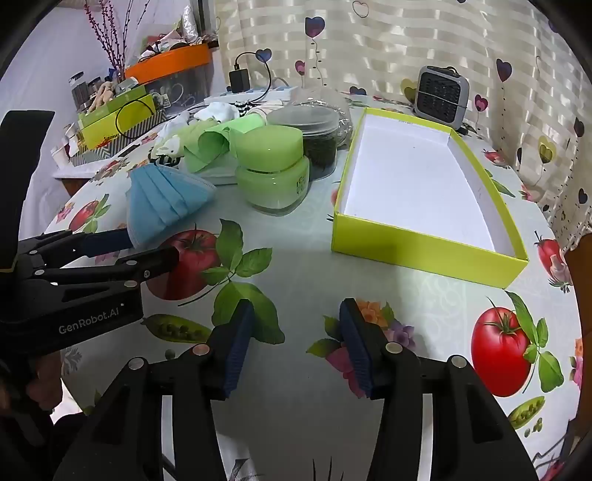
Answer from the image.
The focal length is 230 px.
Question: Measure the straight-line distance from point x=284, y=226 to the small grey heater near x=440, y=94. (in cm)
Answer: Just about 45.0 centimetres.

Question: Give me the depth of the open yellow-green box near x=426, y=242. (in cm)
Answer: Close to 12.0 centimetres.

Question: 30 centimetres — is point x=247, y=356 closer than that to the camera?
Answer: yes

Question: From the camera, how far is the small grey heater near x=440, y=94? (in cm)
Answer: Depth: 31.3 centimetres.

